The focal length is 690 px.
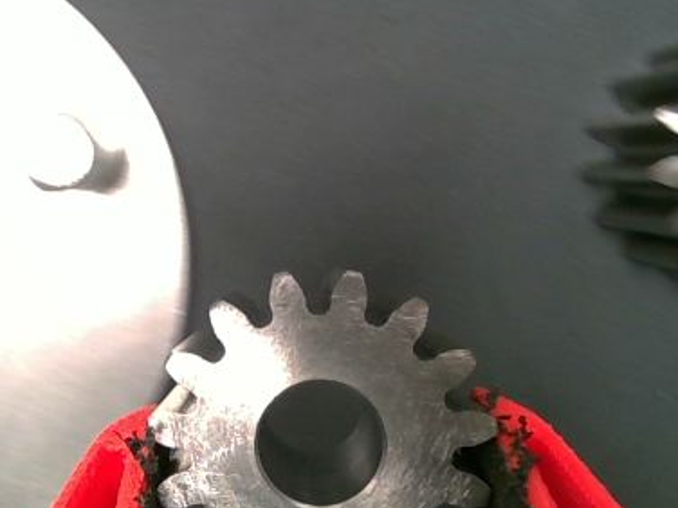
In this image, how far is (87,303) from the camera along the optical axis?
0.144 m

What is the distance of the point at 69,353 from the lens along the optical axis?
145 millimetres

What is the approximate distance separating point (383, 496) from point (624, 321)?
3.97 inches

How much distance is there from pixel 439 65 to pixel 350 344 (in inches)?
3.51

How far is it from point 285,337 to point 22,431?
0.315 ft

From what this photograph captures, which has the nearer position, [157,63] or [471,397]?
[471,397]

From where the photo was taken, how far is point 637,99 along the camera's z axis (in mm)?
152

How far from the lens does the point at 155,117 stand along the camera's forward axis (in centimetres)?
14.2

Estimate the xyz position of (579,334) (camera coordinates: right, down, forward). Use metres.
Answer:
(0.053, 0.018, 0.163)

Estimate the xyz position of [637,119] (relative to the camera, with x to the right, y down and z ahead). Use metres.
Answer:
(0.057, -0.026, 0.141)

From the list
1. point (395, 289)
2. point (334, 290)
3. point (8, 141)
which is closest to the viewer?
point (334, 290)

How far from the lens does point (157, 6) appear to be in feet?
0.470

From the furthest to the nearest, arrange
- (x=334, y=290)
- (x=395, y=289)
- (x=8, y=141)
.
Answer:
(x=395, y=289)
(x=8, y=141)
(x=334, y=290)

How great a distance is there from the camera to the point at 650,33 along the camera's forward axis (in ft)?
0.512

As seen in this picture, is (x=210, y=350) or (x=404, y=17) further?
(x=404, y=17)

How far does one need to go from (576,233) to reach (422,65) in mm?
50

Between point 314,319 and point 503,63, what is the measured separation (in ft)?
0.312

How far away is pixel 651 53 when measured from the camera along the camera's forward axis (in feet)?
0.514

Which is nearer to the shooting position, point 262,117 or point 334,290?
point 334,290

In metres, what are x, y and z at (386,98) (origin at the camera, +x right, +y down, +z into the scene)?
(0.010, -0.034, 0.152)

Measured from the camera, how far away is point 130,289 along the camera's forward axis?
145 mm

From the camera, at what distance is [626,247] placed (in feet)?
0.530

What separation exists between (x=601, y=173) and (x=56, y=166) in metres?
0.113
